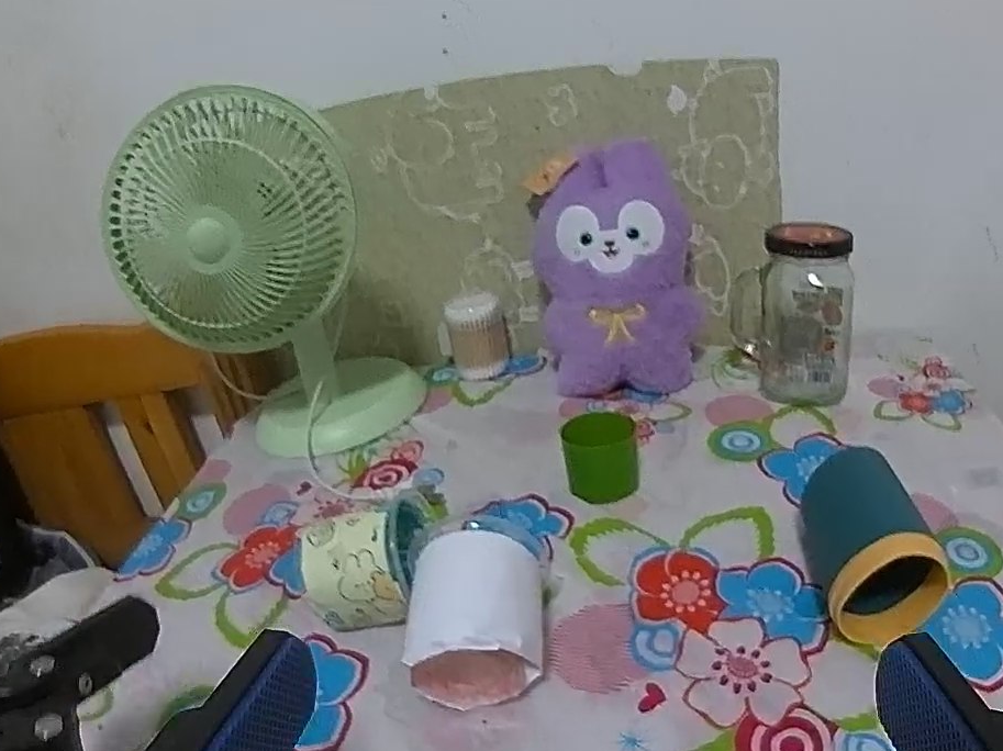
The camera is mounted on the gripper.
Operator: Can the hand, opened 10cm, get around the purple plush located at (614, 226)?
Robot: no
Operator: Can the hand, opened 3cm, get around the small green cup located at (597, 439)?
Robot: no
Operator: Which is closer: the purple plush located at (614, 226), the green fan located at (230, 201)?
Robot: the green fan
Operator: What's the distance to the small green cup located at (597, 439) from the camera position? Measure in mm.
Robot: 479mm
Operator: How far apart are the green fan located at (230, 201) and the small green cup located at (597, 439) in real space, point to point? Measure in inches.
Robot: 12.5in
